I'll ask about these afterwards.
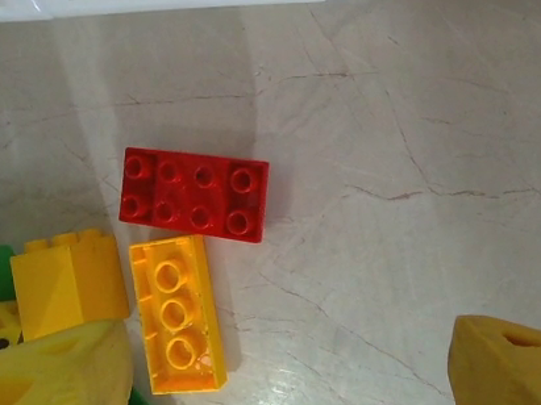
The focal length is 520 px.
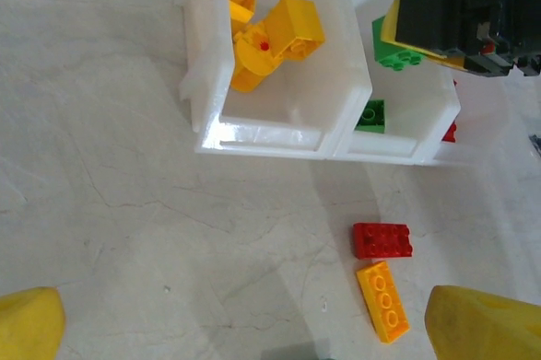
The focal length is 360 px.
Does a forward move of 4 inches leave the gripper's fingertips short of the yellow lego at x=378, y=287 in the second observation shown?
yes
